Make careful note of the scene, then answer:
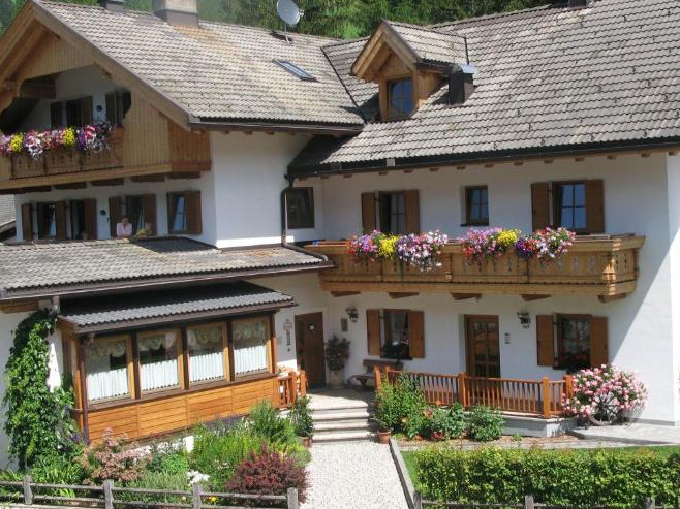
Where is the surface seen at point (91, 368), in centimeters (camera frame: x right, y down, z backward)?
(-468, 214, -1936)

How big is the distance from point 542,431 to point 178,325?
25.5 ft

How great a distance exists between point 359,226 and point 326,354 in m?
3.31

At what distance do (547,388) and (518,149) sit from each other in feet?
16.6

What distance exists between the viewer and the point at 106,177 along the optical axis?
24532mm

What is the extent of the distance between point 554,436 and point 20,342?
422 inches

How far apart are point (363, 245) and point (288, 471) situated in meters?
7.69

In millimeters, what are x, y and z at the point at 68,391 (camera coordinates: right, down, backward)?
(-5060, 2564, -19188)

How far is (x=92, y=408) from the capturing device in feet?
62.9

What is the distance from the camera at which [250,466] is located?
16.7 meters

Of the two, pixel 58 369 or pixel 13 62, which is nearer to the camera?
pixel 58 369

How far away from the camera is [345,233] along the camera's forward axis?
25.8 m

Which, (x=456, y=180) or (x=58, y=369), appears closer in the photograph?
(x=58, y=369)

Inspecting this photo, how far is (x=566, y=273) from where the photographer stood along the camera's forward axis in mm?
20455

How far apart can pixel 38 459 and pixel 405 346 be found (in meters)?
9.24

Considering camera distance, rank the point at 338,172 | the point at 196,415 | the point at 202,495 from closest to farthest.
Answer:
the point at 202,495 → the point at 196,415 → the point at 338,172

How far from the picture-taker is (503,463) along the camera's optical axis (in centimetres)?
1546

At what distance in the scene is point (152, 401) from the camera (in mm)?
19978

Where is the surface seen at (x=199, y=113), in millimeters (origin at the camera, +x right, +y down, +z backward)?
(-3041, -3080, -22170)

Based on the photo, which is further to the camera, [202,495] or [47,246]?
[47,246]

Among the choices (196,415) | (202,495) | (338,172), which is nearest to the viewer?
(202,495)

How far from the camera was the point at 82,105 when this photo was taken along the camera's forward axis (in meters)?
26.6

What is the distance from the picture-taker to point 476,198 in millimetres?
23475
